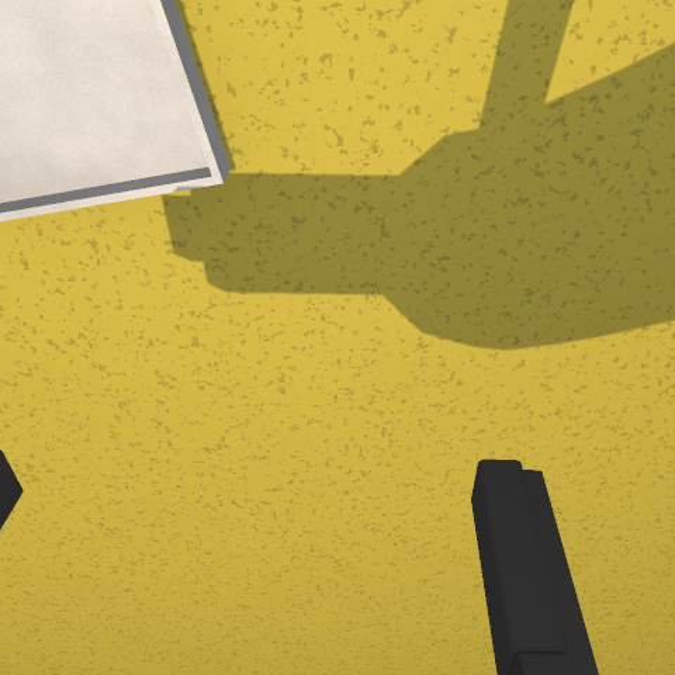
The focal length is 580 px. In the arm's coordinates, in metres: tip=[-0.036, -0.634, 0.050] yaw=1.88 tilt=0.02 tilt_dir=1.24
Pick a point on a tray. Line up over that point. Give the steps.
Tray: at (33, 99)
Spot straight below the gripper: (301, 208)
Gap right in the image: about -0.086 m
Gap up in the image: about 0.039 m
Image right, in the arm's axes = (cos(yaw), sin(yaw)) = (cos(1.88), sin(1.88)) = (-0.304, 0.953)
Image up, in the arm's axes = (-sin(yaw), cos(yaw)) = (-0.953, -0.304)
Move = gap right * image right + gap up * image up = -0.086 * (-0.304, 0.953) + 0.039 * (-0.953, -0.304) = (-0.011, -0.094) m
New position = tip + move = (-0.036, -0.634) + (-0.011, -0.094) = (-0.047, -0.728) m
Length of the move = sqrt((-0.011)^2 + (-0.094)^2) = 0.095 m
Lined up to begin with (within 0.02 m)? 0.095 >= 0.02, so no
